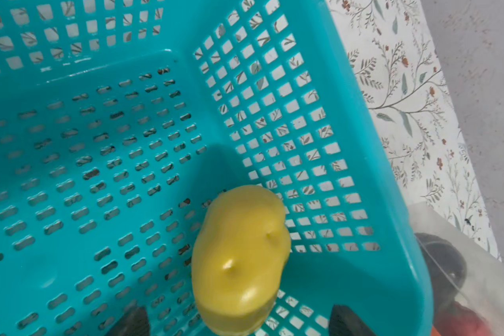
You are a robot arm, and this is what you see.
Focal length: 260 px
Please determine how far apart the basket at (346, 69) and the yellow potato at (239, 262) are. A rough figure will do.
Answer: About 12cm.
Let's figure out how wide the yellow potato is. A rough figure will do.
Answer: About 6cm.
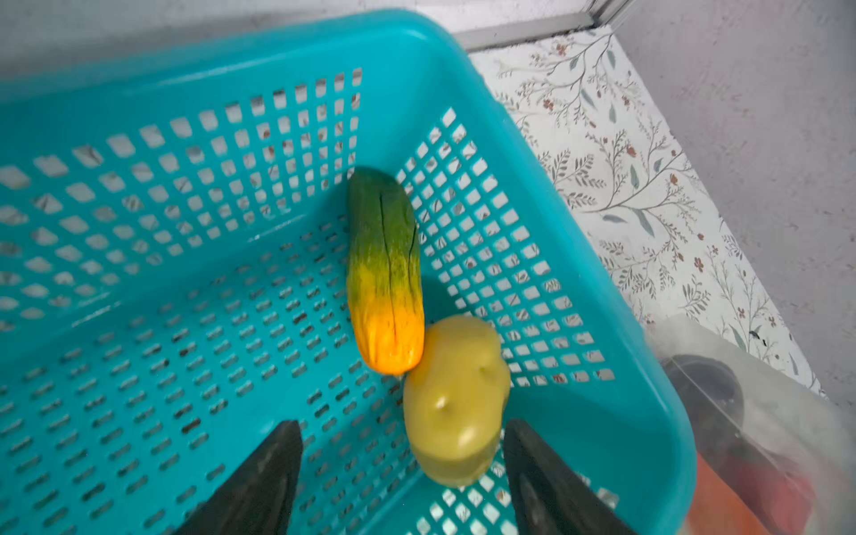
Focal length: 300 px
Please determine how far apart the teal basket at (208, 78) and the potato at (456, 402) are. A rough figure will do.
Answer: About 18cm.
Let's figure out how wide the potato is. A rough figure will do.
Answer: About 6cm.
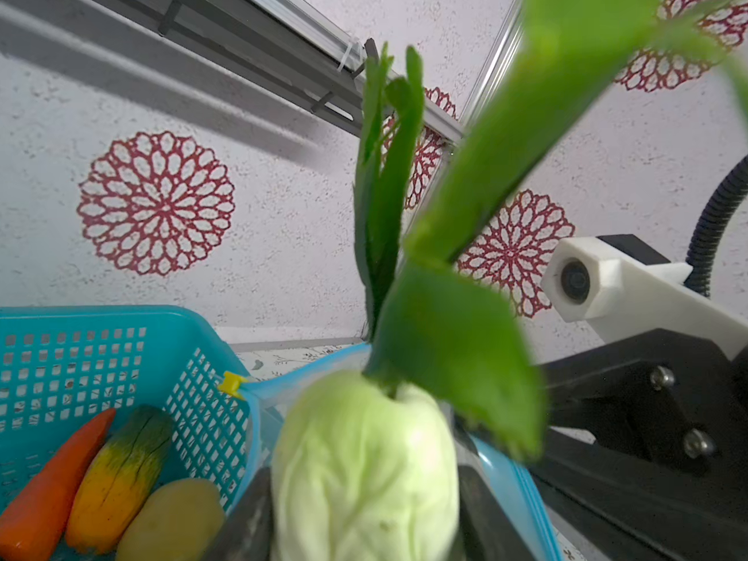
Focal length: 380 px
Please determine how far apart the yellow-green vegetable at (119, 480) and the yellow potato at (166, 541) are. A rough figure will do.
Answer: About 6cm.
Let's figure out how wide the yellow-green vegetable is. A rough figure will do.
Answer: About 5cm.
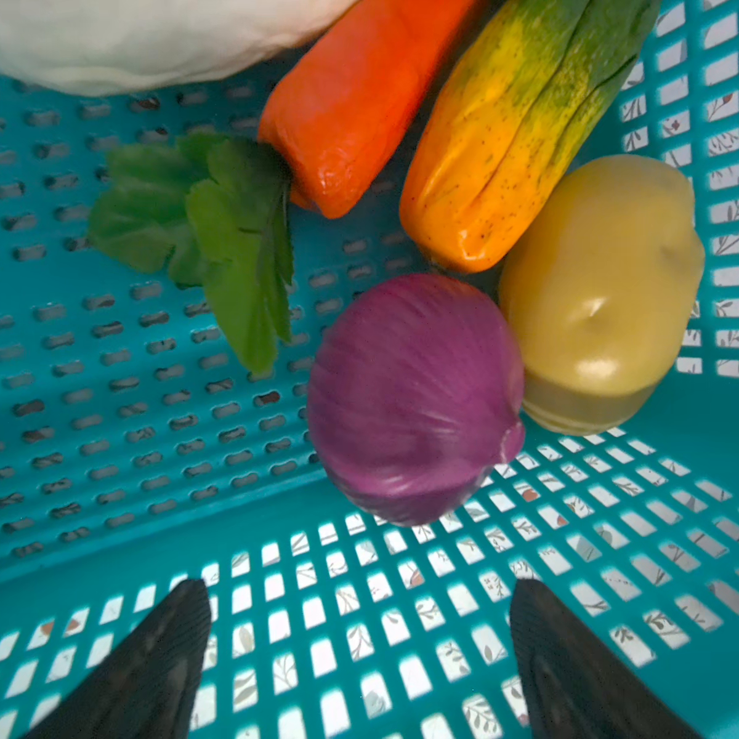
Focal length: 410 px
Please determine how far apart the potato at (596, 294) and the purple onion at (411, 396) are. A rough figure will do.
Answer: About 7cm.
Let's figure out how wide the purple onion is. A rough figure will do.
Answer: About 7cm.
